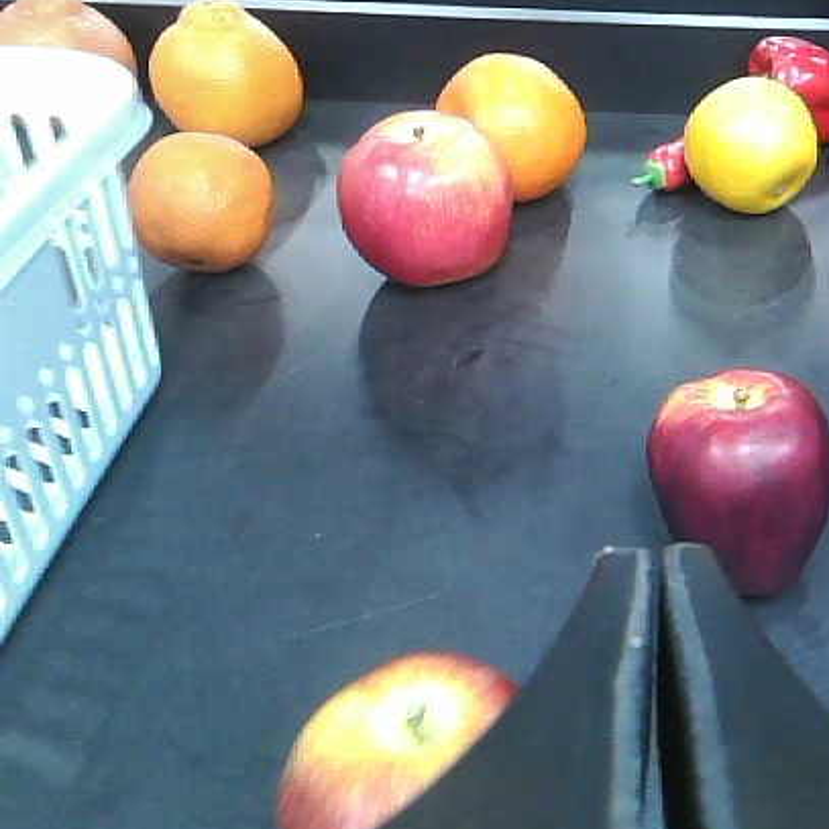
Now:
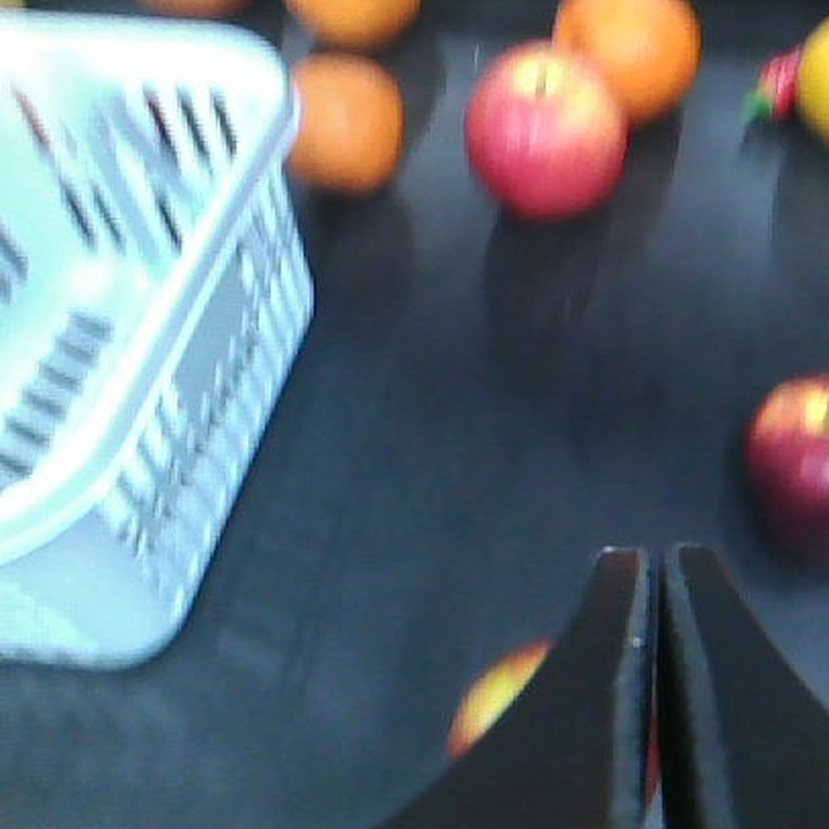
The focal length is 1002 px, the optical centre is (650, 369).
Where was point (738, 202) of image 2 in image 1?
[633, 265]
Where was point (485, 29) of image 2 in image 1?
hidden
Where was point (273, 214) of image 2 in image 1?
[112, 240]
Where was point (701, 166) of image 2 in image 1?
[593, 236]
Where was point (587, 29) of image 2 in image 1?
[469, 105]
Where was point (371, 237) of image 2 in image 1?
[233, 314]
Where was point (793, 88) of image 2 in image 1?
[683, 156]
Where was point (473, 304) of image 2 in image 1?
[345, 369]
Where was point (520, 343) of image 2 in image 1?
[398, 402]
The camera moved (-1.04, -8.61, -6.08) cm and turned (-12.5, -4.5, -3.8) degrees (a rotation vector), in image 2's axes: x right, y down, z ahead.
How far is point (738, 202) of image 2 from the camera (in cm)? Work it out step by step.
In image 1: (633, 265)
Lens distortion: small
Without the rotation = (633, 265) rotated by (12.5, 4.5, 3.8) degrees = (728, 36)
Parallax in y = 36 - 202 = -166 px
Pixels from centre = 36 - 369 = -333 px
Depth = (focal length · move down - pixels from centre · move ahead) / parallax = (1002 · (-8.61) - (-333) · (-6.08)) / (-166) = (-8627.22 - 2024.64) / (-166) = -10651.86 / (-166) = 64.2 cm
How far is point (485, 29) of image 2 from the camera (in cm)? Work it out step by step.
In image 1: hidden, so can't triangulate
Depth by eye ≈ 77.4 cm
